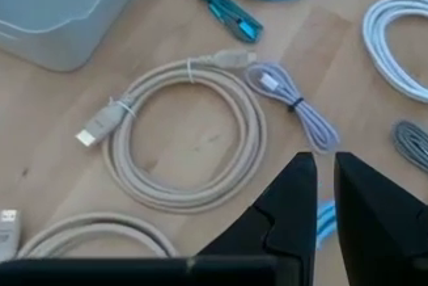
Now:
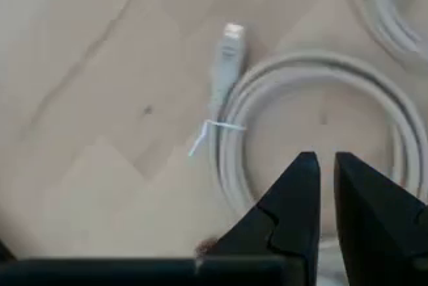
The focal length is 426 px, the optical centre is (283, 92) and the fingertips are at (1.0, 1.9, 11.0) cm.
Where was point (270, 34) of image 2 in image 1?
[44, 211]
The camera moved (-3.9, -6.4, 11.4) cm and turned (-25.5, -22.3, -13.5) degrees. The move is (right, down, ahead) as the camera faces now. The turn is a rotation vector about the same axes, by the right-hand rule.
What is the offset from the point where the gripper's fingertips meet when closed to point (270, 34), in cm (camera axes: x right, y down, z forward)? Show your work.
In image 1: (44, 211)
Lens distortion: small
With the camera's turn undone = (44, 211) rotated by (25.5, 22.3, 13.5) degrees = (235, -19)
Shift in y = -19 − 34 = -53 px
Pixels from centre = -19 − 92 = -111 px
Depth = (focal length × move down − pixels from centre × move ahead) ÷ shift = (426 × (-6.4) − (-111) × 11.4) ÷ (-53) = (-2726.4 − (-1265.4)) ÷ (-53) = -1461 ÷ (-53) = 27.6 cm
Right of the camera = (x − centre x) × depth ÷ focal length = (270 − 283) × 27.6 ÷ 426 = -0.8 cm
Down from the camera = (y − centre y) × depth ÷ focal length = (34 − 92) × 27.6 ÷ 426 = -3.8 cm
Offset = (right, down, depth) − fingertips = (-0.8, -3.8, 27.6) − (1.0, 1.9, 11.0) = (-1.8, -5.7, 16.6) cm
Would closing now pinch that exact spot? no
